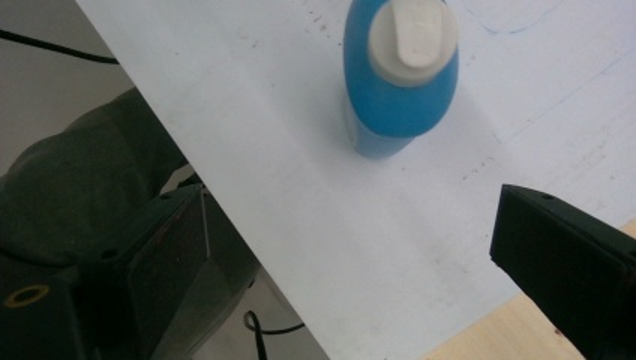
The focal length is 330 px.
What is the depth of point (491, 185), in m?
0.301
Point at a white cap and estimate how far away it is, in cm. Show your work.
Position in the image: (414, 33)
Edge pixels: (369, 43), (456, 43)
Apparent size = 456 - 369 = 87 px
Physical size ≈ 3.1 cm
Depth = focal length · physical size / apparent size = 330 · 3.1 / 87 = 11.8 cm
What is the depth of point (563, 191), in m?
0.295
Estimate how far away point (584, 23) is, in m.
0.290
